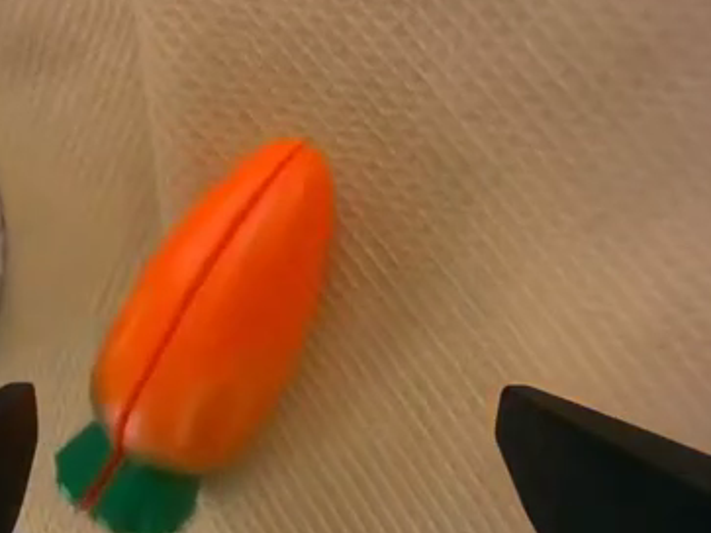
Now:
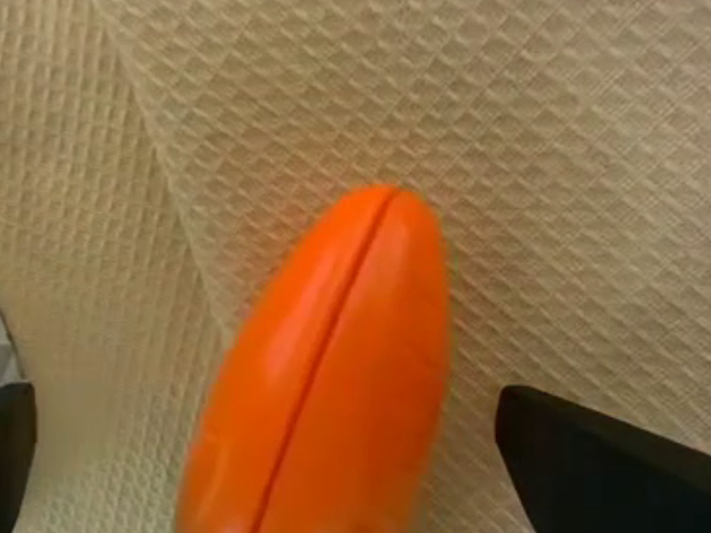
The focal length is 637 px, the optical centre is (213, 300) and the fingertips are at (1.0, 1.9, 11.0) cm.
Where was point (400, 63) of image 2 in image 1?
[333, 60]
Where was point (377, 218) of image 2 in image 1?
[281, 164]
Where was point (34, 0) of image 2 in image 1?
out of view
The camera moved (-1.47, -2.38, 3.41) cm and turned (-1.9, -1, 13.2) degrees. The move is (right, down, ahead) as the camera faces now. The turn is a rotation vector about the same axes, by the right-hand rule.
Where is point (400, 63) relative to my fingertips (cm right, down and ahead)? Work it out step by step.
Match in image 1: (333, 60)
Lens distortion: small
Corrected for the turn = (333, 60) rotated by (1.9, 1, -13.2) degrees = (285, 12)
Disparity in x = 285 - 400 = -115 px
Pixels from centre = 285 - 213 = 72 px
Depth = (focal length × move right - pixels from centre × move ahead) / disparity = (637 × (-1.47) - 72 × 3.41) / (-115) = (-936.39 - 245.52) / (-115) = -1181.91 / (-115) = 10.3 cm
Right of the camera = (x - centre x) × depth / focal length = (400 - 213) × 10.3 / 637 = 3.0 cm
Down from the camera = (y - centre y) × depth / focal length = (63 - 300) × 10.3 / 637 = -3.8 cm
From the fingertips = (right, down, depth) - fingertips = (3.0, -3.8, 10.3) - (1.0, 1.9, 11.0) = (2.0, -5.7, -0.7) cm
Between the fingers? no
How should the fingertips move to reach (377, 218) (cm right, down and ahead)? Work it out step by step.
Match in image 1: (281, 164)
Lens distortion: small
Corrected for the turn = (281, 164) rotated by (1.9, 1, -13.2) degrees = (257, 128)
Disparity in x = 257 - 377 = -120 px
Pixels from centre = 257 - 213 = 44 px
Depth = (focal length × move right - pixels from centre × move ahead) / disparity = (637 × (-1.47) - 44 × 3.41) / (-120) = (-936.39 - 150.04) / (-120) = -1086.43 / (-120) = 9.1 cm
Right of the camera = (x - centre x) × depth / focal length = (377 - 213) × 9.1 / 637 = 2.3 cm
Down from the camera = (y - centre y) × depth / focal length = (218 - 300) × 9.1 / 637 = -1.2 cm
From the fingertips = (right, down, depth) - fingertips = (2.3, -1.2, 9.1) - (1.0, 1.9, 11.0) = (1.3, -3.1, -1.9) cm
Between the fingers? no
